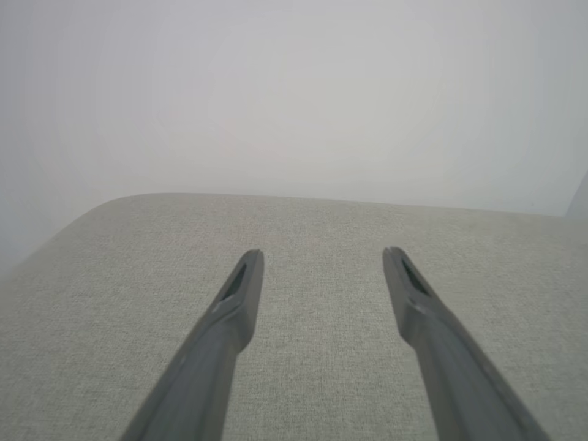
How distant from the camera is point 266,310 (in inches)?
11.00

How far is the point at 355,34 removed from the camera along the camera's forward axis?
21.18 inches

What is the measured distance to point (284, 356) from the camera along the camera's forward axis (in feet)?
0.793

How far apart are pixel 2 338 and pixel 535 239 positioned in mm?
603

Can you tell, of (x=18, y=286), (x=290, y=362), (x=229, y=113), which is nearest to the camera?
(x=290, y=362)

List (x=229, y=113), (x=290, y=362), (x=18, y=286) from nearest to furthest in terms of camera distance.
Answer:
(x=290, y=362), (x=18, y=286), (x=229, y=113)

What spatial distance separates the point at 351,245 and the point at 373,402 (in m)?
0.185

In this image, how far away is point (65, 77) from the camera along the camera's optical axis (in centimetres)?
57.3

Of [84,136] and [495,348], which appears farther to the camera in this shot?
[84,136]

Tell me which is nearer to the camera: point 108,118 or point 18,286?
point 18,286

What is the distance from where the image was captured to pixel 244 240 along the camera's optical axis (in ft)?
1.249

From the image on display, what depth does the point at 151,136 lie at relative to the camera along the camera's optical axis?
2.102 feet

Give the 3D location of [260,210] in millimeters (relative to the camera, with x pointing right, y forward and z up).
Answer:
(-51, 459, 16)

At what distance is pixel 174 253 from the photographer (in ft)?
1.189

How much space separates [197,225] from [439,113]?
1.758 feet

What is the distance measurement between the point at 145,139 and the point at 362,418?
2.108 ft

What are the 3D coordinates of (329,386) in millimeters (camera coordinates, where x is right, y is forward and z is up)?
(26, 222, -122)

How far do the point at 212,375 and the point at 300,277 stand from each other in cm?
25.1

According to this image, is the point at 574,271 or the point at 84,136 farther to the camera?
the point at 84,136

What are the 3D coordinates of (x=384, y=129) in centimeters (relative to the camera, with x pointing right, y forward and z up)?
(19.4, 63.0, 19.8)

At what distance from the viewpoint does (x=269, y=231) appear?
0.403 m

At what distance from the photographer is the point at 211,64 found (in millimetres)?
569

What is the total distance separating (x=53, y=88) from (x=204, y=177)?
0.316 meters
